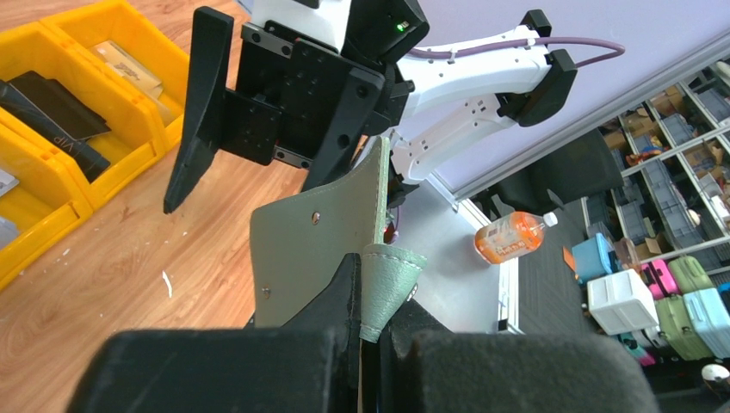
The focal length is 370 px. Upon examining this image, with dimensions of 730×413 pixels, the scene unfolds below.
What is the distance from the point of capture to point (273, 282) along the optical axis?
0.205m

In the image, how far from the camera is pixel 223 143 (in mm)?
277

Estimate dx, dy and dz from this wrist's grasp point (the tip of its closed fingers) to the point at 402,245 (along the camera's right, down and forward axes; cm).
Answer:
(6.6, 5.6, 63.5)

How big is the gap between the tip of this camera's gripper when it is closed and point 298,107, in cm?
14.5

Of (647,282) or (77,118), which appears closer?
(77,118)

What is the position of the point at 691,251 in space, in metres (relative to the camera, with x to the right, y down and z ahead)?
(3.360, 0.434, 3.854)

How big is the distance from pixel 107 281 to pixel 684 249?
194.78 inches

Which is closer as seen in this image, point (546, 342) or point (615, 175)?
point (546, 342)

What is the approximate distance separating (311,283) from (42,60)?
0.476m

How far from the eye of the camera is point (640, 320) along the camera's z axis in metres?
3.437

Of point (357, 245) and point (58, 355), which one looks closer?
point (357, 245)

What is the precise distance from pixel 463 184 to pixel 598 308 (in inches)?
131.56

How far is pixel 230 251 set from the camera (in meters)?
0.523

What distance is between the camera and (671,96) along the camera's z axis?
536.1 centimetres

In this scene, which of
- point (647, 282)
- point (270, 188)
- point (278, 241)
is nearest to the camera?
point (278, 241)

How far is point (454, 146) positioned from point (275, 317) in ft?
1.418

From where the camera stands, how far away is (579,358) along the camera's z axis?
0.033 meters

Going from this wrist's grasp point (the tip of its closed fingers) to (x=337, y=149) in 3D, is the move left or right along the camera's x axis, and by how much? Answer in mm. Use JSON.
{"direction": "left", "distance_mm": 21}

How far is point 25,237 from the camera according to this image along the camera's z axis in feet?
1.123

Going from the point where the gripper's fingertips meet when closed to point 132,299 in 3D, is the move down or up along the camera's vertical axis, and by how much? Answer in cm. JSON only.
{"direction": "down", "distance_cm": 8.3}

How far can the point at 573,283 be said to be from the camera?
12.556 feet

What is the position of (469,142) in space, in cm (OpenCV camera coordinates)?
(14.6, -10.1, 55.4)

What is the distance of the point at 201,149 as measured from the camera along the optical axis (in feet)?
0.777

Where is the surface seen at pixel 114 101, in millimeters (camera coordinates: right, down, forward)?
(-309, -130, 441)

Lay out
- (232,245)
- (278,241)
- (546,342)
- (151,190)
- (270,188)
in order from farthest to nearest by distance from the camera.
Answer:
(270,188) > (232,245) > (151,190) > (278,241) > (546,342)

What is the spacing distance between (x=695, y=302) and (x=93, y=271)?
4514 mm

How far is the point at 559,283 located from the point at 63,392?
3.888m
